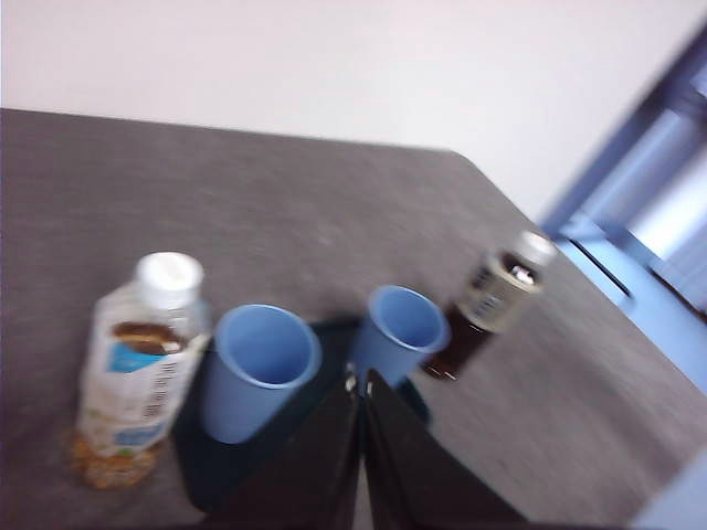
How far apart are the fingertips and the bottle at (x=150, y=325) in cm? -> 20.4
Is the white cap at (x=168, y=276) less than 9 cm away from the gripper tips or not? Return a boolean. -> False
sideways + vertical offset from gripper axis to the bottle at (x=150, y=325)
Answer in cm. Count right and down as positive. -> (-12.1, 6.1)
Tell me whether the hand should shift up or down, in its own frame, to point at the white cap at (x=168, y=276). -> down
